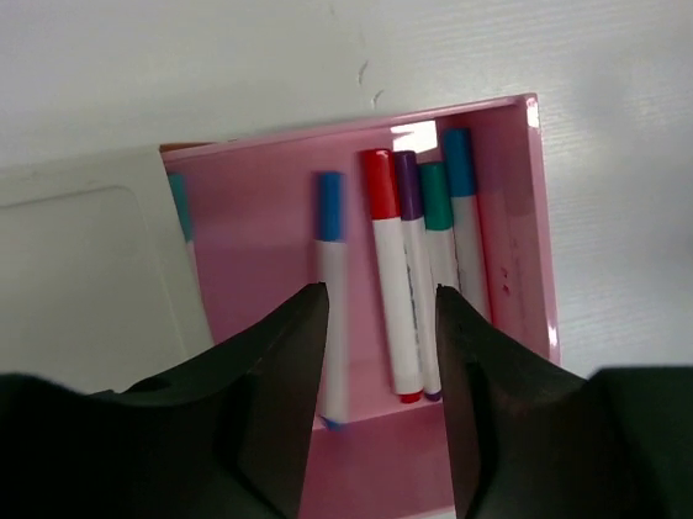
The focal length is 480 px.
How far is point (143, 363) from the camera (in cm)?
15.1
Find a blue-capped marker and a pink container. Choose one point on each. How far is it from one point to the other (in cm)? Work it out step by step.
Blue-capped marker: at (333, 268), depth ≈ 22.3 cm
Pink container: at (379, 471), depth ≈ 20.5 cm
Gap across the image ≈ 8.9 cm
Depth gap = 22.3 - 20.5 = 1.8 cm
Straight-line distance = √(gap across the image² + depth gap²) = √(8.9² + 1.8²) = 9.1 cm
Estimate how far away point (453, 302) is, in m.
0.12
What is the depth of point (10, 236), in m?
0.14
